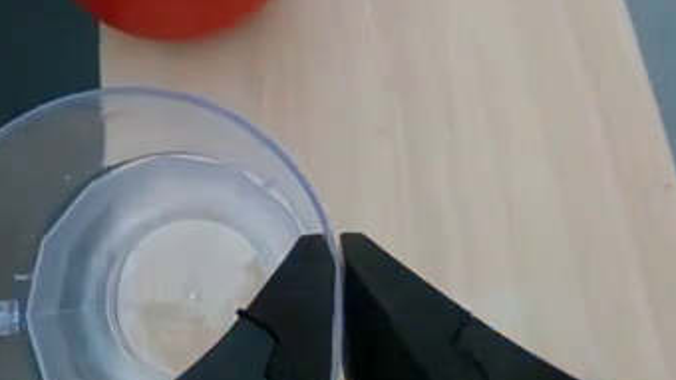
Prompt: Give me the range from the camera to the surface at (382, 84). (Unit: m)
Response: 0.235 m from the camera.

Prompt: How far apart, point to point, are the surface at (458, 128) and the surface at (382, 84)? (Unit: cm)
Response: 3.1 cm

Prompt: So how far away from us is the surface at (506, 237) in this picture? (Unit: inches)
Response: Roughly 8.9 in.

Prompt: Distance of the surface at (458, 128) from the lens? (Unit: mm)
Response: The surface at (458, 128) sits about 234 mm away.

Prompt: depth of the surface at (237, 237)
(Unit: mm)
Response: Depth: 142 mm.

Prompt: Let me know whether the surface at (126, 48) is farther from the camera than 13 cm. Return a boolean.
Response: True

